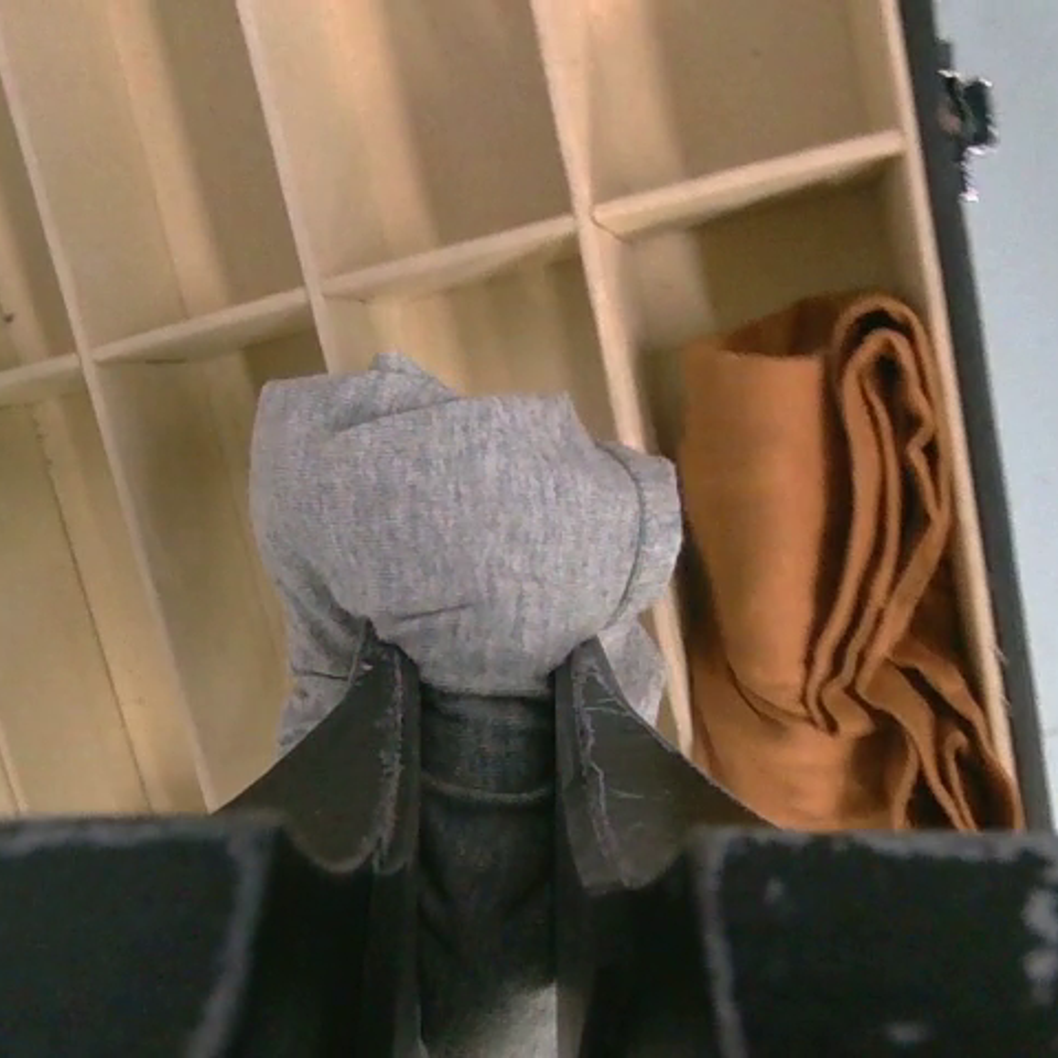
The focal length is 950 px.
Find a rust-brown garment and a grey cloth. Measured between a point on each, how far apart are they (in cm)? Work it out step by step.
Rust-brown garment: pixel (836, 715), depth ≈ 17.8 cm
Grey cloth: pixel (466, 527), depth ≈ 11.6 cm
Gap in the image plane ≈ 7.5 cm
Depth gap = 17.8 − 11.6 = 6.2 cm
Distance = √(gap in the image plane² + depth gap²) = √(7.5² + 6.2²) = 9.7 cm
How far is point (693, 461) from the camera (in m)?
0.183
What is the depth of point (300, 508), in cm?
12.3
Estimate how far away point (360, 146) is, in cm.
22.6
